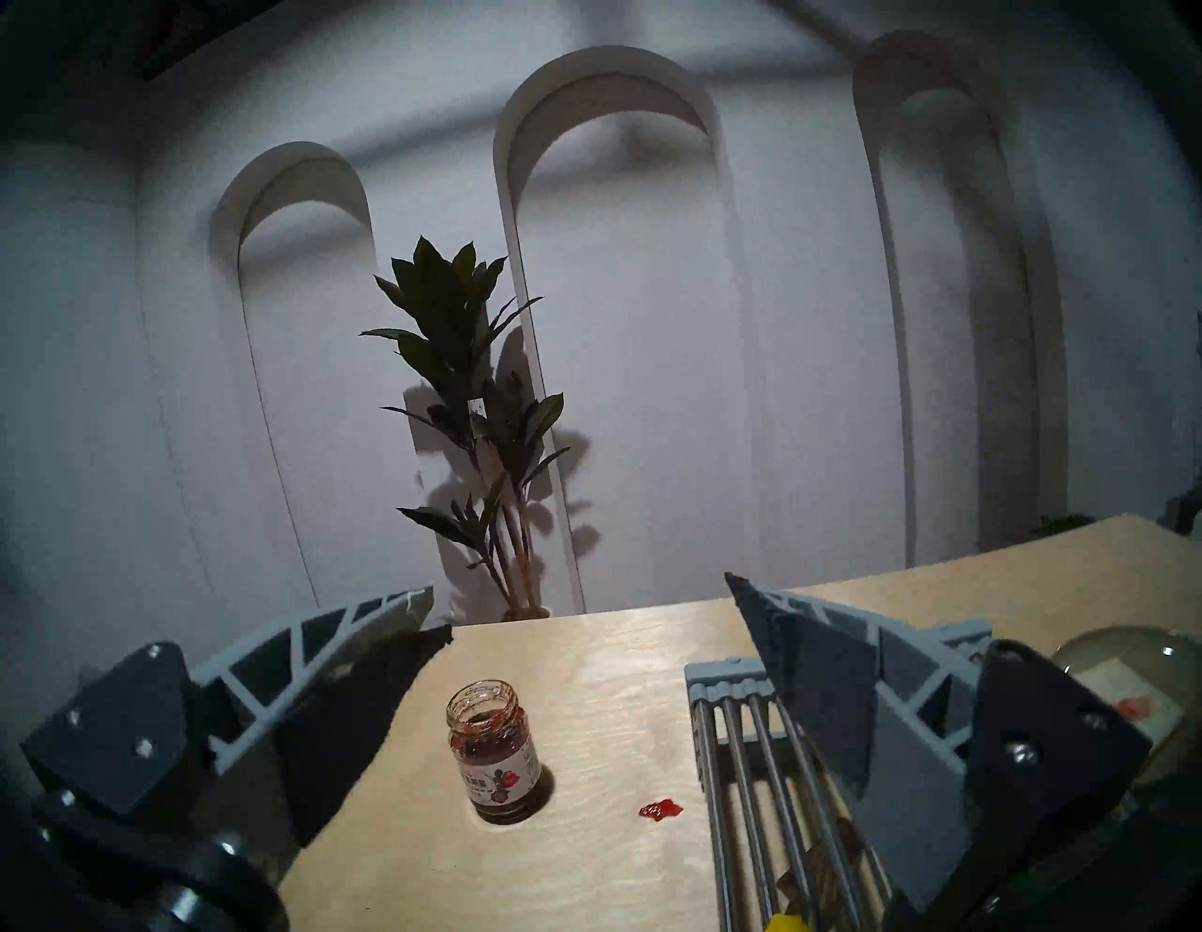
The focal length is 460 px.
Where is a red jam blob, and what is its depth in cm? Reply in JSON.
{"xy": [658, 810], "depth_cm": 28.9}
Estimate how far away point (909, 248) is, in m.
1.608
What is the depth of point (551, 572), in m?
1.769
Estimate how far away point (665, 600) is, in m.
1.949
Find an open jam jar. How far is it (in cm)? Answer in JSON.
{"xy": [493, 754], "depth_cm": 28.3}
